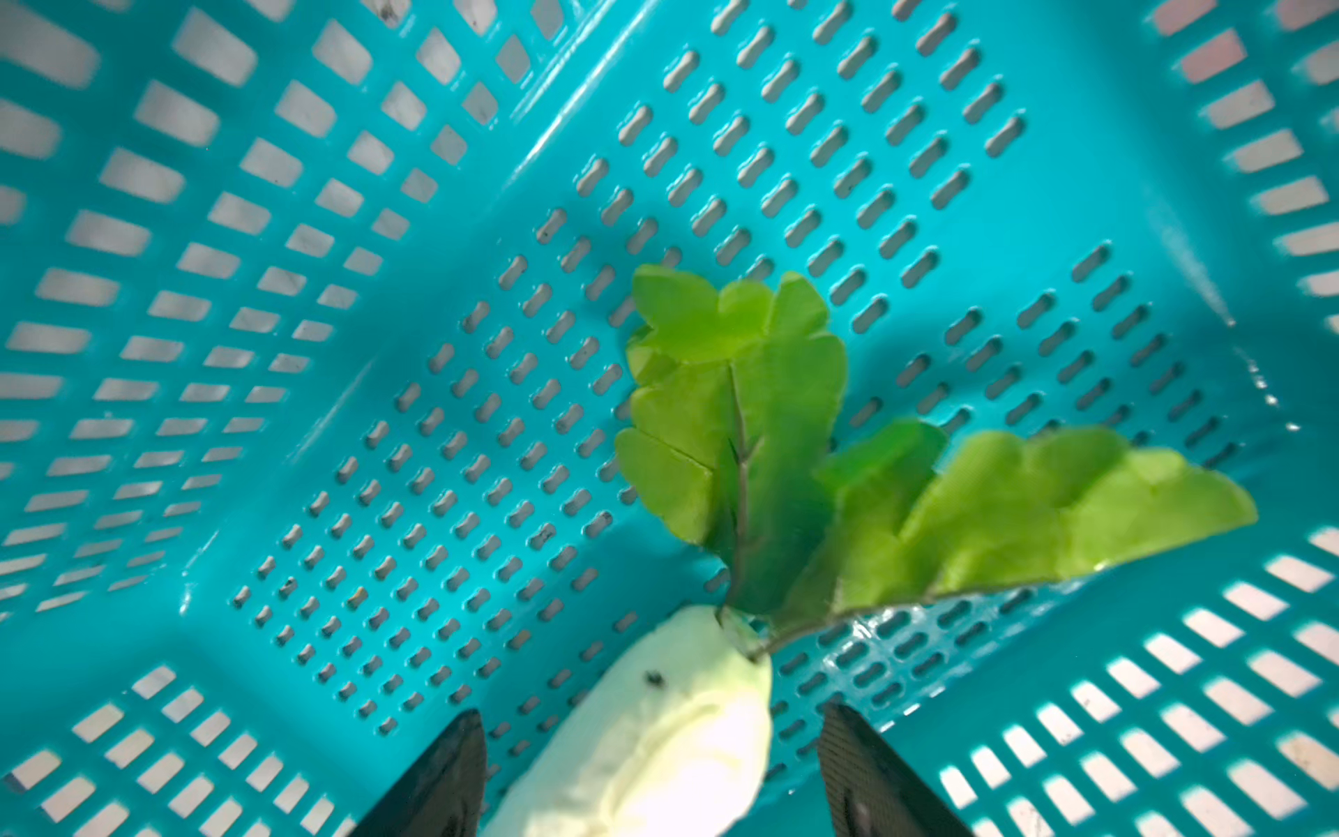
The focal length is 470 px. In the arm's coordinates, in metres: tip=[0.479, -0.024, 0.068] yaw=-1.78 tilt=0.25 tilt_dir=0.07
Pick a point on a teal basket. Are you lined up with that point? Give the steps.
Teal basket: at (337, 210)
Where the gripper would land: (659, 587)
Gap right in the picture ≈ -0.076 m
Gap up in the picture ≈ 0.099 m
Picture right, in the arm's axes = (cos(yaw), sin(yaw)) = (cos(-1.78), sin(-1.78)) = (-0.208, -0.978)
Picture up, in the arm's axes = (-sin(yaw), cos(yaw)) = (0.978, -0.208)
Move = gap right × picture right + gap up × picture up = -0.076 × (-0.208, -0.978) + 0.099 × (0.978, -0.208) = (0.113, 0.054) m
Goal = tip + move = (0.479, -0.024) + (0.113, 0.054) = (0.592, 0.030) m
Length of the move = √(0.113² + 0.054²) = 0.125 m
Lined up (within 0.02 m)? 0.125 ≥ 0.02, so no
